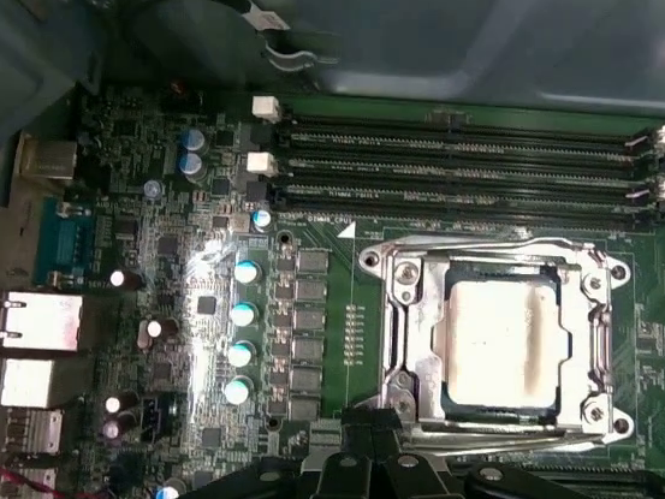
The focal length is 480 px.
Q: Taking depth into account, what's the distance between the cpu @ (496, 344) and the spot at (643, 314)?
A: Approximately 63 millimetres.
Q: Tell me the distance between the motherboard @ (196, 313) and the spot at (451, 59).
A: 128 millimetres or so.
Q: What's the spatial distance between the spot at (242, 411) and the spot at (426, 78)?
A: roughly 140 millimetres
